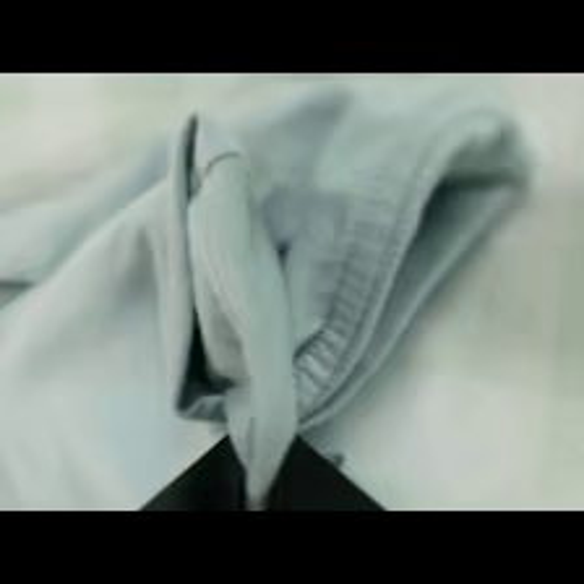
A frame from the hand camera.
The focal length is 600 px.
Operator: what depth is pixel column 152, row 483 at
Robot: I'd estimate 0.24 meters.
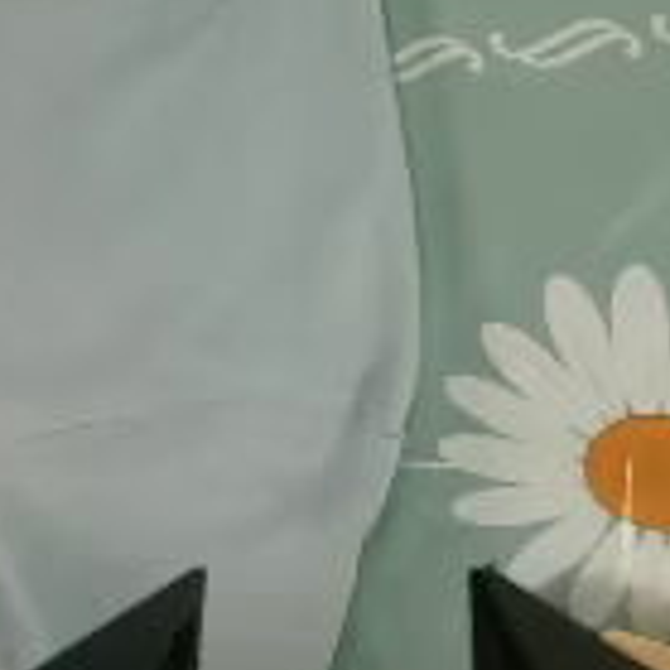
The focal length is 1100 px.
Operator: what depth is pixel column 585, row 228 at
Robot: I'd estimate 0.28 meters.
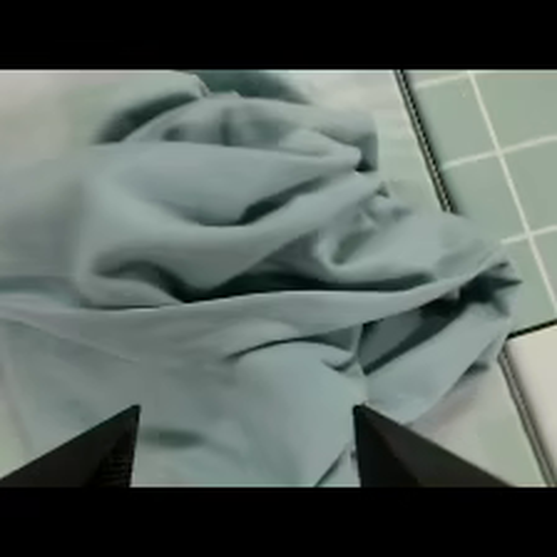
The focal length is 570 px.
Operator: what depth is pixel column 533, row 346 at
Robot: I'd estimate 0.31 meters.
